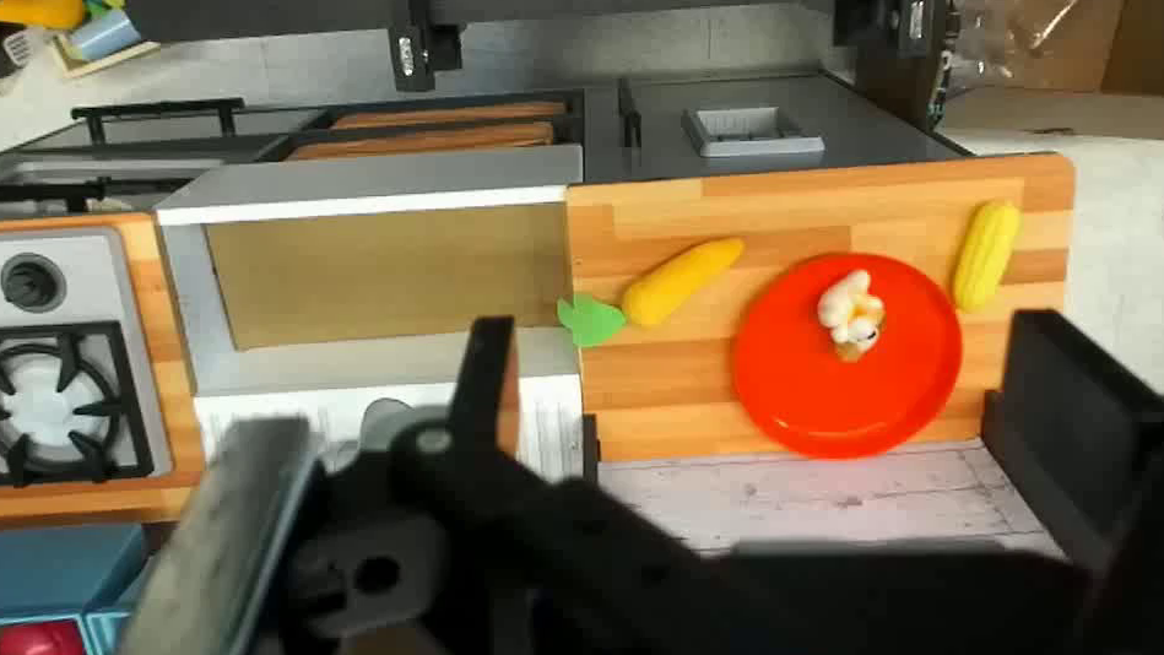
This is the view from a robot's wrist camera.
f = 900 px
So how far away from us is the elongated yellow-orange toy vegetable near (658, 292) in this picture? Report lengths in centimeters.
70.8 cm.
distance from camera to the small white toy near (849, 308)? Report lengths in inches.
26.8 in.
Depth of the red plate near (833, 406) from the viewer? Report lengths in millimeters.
759 mm.
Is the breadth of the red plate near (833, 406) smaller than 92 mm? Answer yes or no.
No.
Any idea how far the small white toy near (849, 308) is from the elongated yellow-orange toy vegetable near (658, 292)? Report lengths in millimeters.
146 mm.
